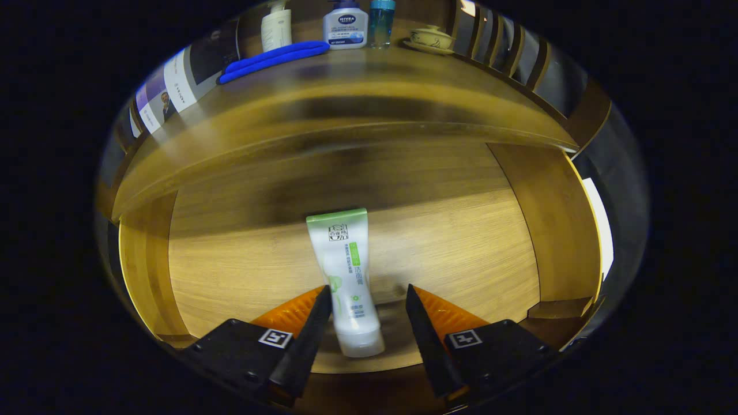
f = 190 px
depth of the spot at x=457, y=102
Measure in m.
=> 0.089 m
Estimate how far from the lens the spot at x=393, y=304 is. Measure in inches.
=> 5.9 in
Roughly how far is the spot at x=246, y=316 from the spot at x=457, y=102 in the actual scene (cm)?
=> 26.5 cm
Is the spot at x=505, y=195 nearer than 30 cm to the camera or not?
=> Yes
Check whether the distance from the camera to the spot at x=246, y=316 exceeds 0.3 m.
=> No
